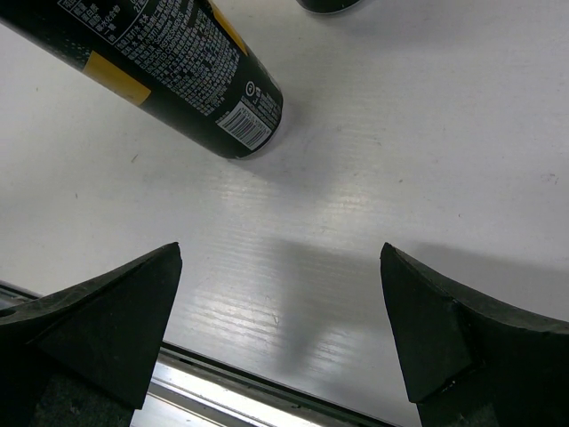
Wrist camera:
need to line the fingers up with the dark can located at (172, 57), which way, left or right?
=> Relative to my fingers, the dark can located at (172, 57) is on my left.
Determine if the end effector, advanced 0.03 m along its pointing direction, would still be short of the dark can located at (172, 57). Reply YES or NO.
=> YES
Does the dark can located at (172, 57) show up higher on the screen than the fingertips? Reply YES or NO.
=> YES.
